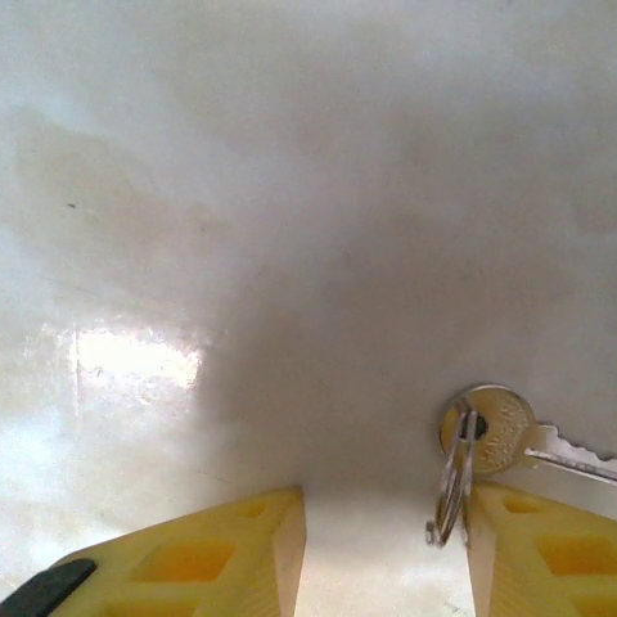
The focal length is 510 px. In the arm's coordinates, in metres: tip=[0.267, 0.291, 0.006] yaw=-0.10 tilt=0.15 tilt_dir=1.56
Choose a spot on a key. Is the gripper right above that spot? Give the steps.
Key: pixel (508, 436)
Spot straight below the gripper: (385, 505)
Error right in the picture ≈ 0.020 m
Error up in the picture ≈ 0.016 m
Picture right, in the arm's axes = (cos(yaw), sin(yaw)) = (cos(-0.10), sin(-0.10)) = (0.995, -0.100)
Picture up, in the arm's axes = (-sin(yaw), cos(yaw)) = (0.100, 0.995)
Move = error right · picture right + error up · picture up = 0.020 · (0.995, -0.100) + 0.016 · (0.100, 0.995) = (0.022, 0.014) m
Goal = tip + move = (0.267, 0.291) + (0.022, 0.014) = (0.289, 0.305) m
Length of the move = √(0.022² + 0.014²) = 0.026 m
Lined up (within 0.02 m)? 0.026 ≥ 0.02, so no
